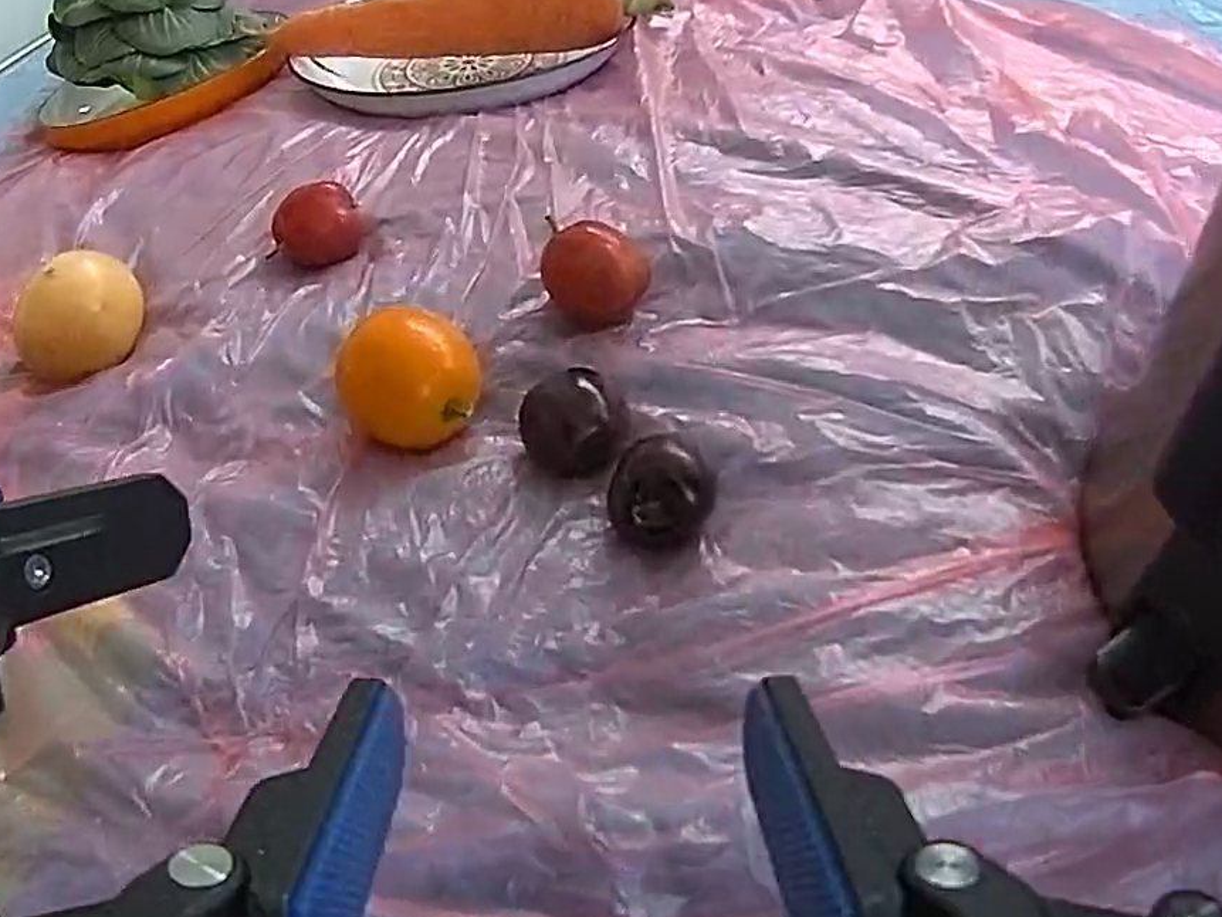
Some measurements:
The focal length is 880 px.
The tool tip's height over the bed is 5.1 centimetres.
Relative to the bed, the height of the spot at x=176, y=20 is 4.3 centimetres.
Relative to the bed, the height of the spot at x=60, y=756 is 0.0 centimetres.
